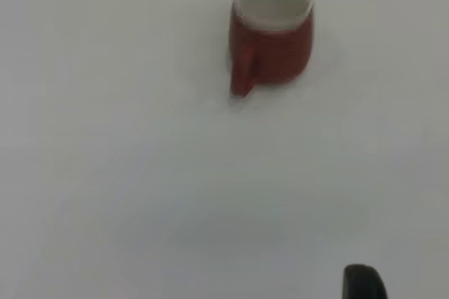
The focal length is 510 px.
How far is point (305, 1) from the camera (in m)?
0.548
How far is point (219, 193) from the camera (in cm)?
51.2
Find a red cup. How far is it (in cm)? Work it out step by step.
Position in the image: (270, 38)
Edges: (229, 36), (312, 36)
Size in pixels = 312 - 229 = 83 px
Physical size ~ 8.8 cm
Depth = focal length * physical size / size in pixels = 510 * 8.8 / 83 = 54.1 cm
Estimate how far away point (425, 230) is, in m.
0.505
